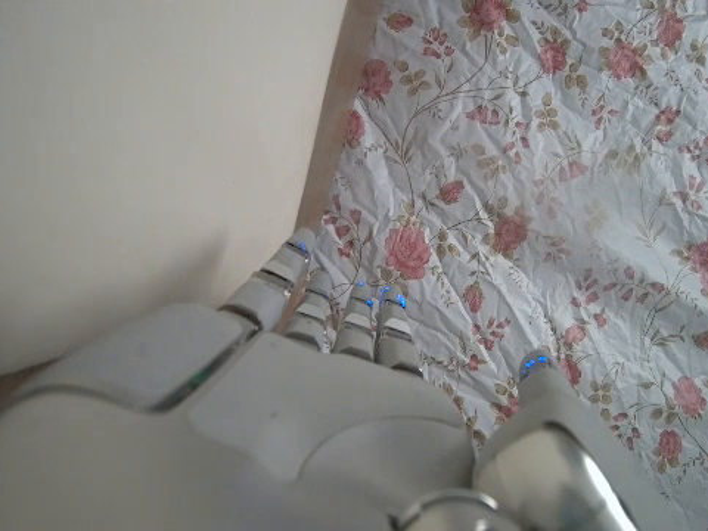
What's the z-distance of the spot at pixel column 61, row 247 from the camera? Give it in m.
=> 0.122 meters
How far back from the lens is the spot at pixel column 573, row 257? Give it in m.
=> 0.510 meters
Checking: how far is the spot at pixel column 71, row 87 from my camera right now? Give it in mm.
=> 112 millimeters
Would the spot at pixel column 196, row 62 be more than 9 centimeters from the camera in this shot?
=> yes
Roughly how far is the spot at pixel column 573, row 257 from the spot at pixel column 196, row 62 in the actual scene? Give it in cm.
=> 56.6 centimeters
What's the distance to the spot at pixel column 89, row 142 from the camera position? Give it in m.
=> 0.122 meters
